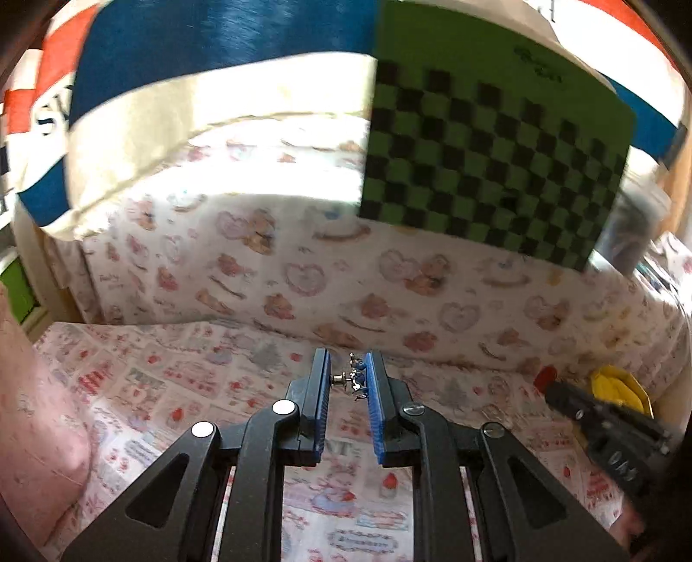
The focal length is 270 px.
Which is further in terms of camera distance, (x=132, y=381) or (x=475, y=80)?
(x=132, y=381)

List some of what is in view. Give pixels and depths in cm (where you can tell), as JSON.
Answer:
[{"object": "small silver earring", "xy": [352, 380]}, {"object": "printed cloth", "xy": [181, 380], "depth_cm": 19.9}]

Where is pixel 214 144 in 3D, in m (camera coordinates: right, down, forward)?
(-0.154, -0.171, 0.254)

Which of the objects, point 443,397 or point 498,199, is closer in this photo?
point 498,199

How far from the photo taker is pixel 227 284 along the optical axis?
9.13 inches

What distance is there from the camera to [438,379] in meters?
0.227

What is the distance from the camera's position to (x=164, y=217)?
196mm

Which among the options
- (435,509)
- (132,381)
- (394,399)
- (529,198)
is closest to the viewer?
(435,509)

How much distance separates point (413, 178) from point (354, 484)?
194mm

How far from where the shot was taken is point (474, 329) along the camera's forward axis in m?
0.212

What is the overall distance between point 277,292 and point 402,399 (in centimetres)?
16.3

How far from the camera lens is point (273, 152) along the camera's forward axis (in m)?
0.255

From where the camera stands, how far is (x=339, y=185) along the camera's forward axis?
193 mm

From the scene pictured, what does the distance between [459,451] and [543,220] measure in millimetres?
139

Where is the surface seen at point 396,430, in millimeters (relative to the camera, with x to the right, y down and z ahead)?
(16, 43, 72)

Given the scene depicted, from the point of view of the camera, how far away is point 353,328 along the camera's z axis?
9.15 inches

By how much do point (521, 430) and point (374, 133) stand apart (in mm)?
265

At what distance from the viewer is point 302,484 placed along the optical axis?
0.461ft
